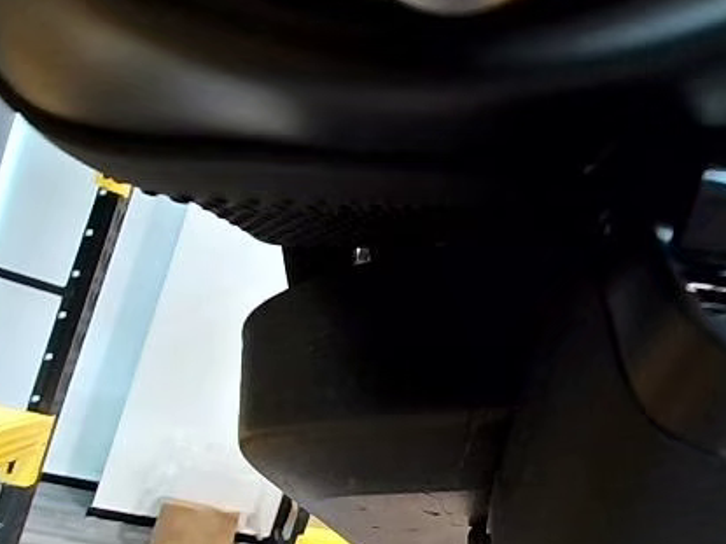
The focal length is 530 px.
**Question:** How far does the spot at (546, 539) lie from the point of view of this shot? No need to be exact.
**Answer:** 6 cm.

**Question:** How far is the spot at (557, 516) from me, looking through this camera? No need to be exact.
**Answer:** 6 cm.

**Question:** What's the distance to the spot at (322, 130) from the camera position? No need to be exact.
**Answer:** 6 cm.

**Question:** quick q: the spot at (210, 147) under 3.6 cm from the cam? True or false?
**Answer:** False.

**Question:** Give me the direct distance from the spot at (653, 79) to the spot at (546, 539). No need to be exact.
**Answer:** 6 cm.

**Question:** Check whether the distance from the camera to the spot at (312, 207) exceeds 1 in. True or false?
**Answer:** True.

